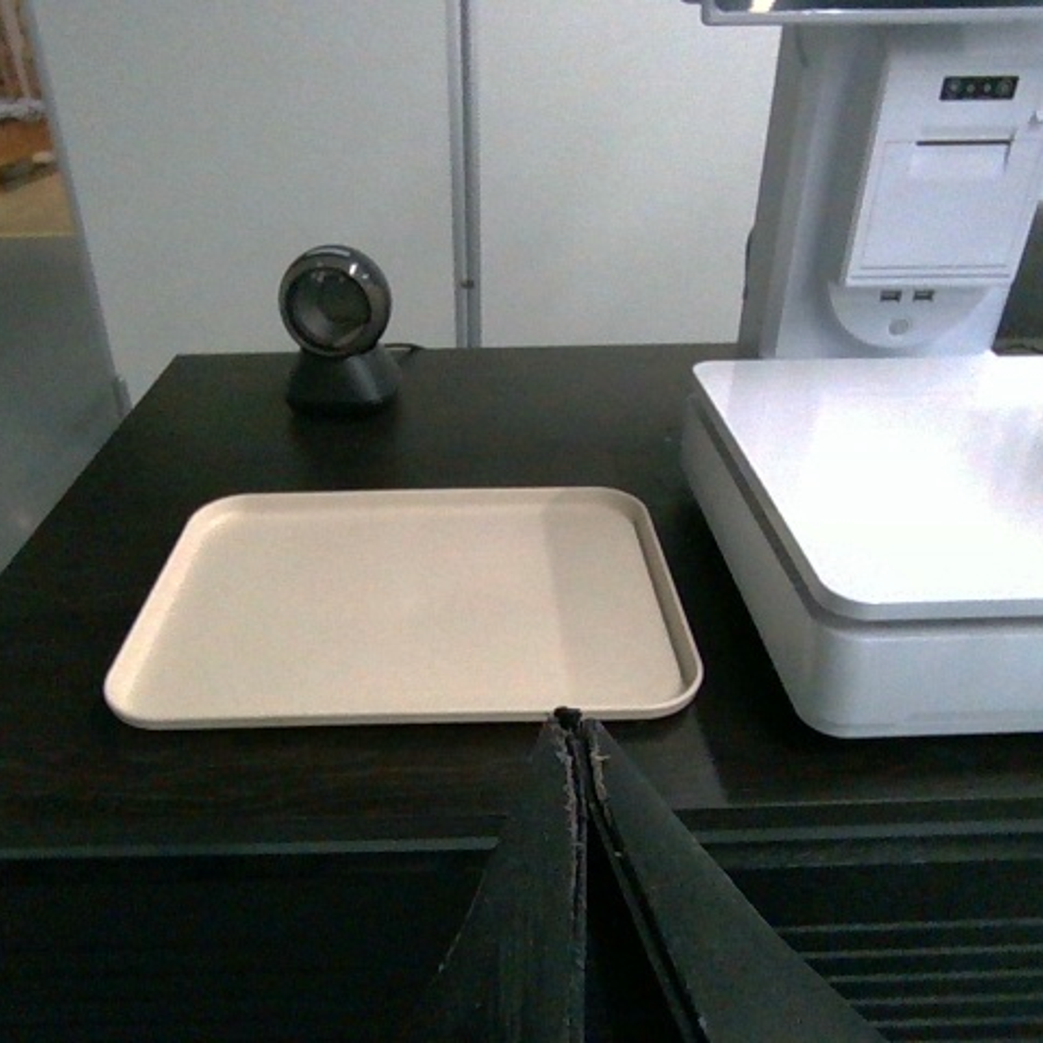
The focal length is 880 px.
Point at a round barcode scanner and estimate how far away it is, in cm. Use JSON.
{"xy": [333, 292], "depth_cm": 69.9}
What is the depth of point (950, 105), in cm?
54.7
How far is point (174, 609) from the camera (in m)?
0.51
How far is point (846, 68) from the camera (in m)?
0.56
